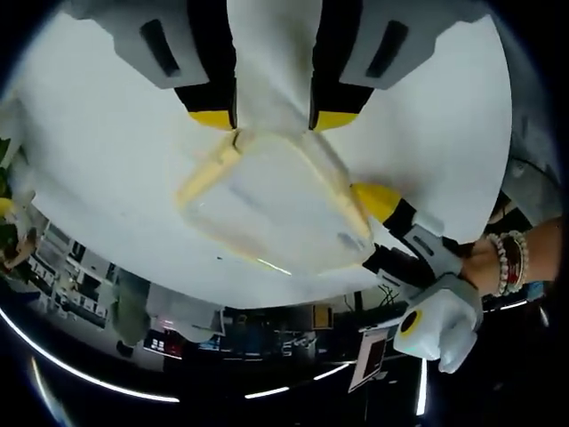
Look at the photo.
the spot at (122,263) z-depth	0.53 metres
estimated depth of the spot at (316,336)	4.76 metres
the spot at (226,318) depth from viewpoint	4.06 metres
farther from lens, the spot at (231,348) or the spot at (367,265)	The spot at (231,348)
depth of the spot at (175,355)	2.25 metres
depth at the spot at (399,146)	0.15 metres
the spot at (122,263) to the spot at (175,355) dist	3.23 metres
